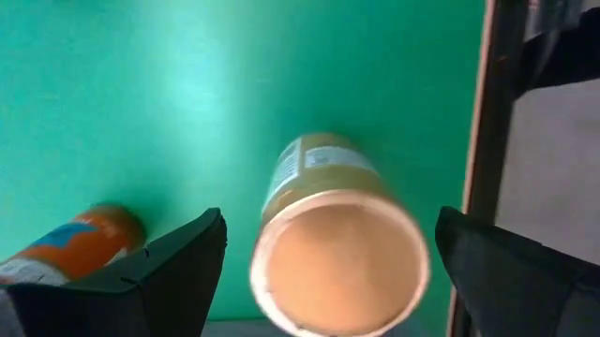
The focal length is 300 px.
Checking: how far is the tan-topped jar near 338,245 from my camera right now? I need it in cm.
Maybe 9.9 cm.
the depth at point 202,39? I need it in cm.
Approximately 17.9 cm.
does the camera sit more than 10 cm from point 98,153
yep
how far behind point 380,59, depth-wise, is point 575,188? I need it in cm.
by 3.0 cm
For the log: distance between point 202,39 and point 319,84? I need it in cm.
It comes to 7.5 cm.
